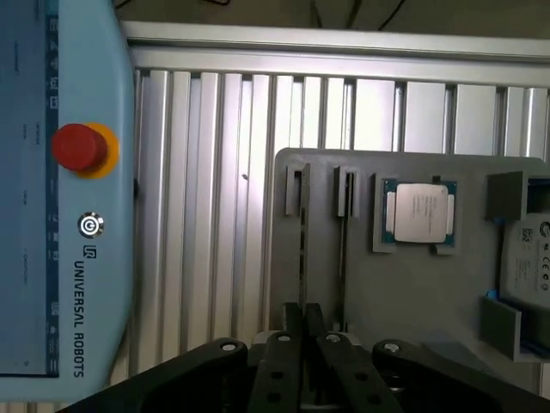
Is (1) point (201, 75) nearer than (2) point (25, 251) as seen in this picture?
No

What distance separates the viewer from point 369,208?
0.26m

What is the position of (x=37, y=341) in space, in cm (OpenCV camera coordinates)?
(-16.4, 9.0, 23.2)

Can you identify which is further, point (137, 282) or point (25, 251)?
point (137, 282)

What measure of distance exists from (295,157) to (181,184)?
0.09 m

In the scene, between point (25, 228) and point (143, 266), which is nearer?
point (25, 228)

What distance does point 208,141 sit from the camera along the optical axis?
0.870 ft

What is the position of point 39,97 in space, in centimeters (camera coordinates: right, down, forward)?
(-15.8, -7.6, 22.6)

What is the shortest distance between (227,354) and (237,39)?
24.1cm

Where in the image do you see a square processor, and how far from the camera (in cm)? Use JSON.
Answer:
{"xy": [421, 213], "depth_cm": 24.2}

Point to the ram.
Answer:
[303, 249]

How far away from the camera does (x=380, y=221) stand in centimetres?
24.6

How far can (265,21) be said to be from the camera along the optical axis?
1.11m

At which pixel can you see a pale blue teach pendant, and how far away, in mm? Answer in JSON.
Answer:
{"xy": [86, 258], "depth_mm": 225}

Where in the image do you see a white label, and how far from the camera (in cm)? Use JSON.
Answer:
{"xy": [528, 267], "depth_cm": 22.3}

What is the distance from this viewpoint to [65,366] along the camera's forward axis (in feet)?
0.74

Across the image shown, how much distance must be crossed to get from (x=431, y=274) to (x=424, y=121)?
0.389ft

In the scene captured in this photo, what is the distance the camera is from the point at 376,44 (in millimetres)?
261

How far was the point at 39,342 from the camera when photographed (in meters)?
0.23

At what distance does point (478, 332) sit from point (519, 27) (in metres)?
1.23

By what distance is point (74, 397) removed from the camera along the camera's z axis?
0.23 metres

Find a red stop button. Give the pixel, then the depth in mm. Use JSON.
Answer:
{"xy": [79, 146], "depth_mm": 203}
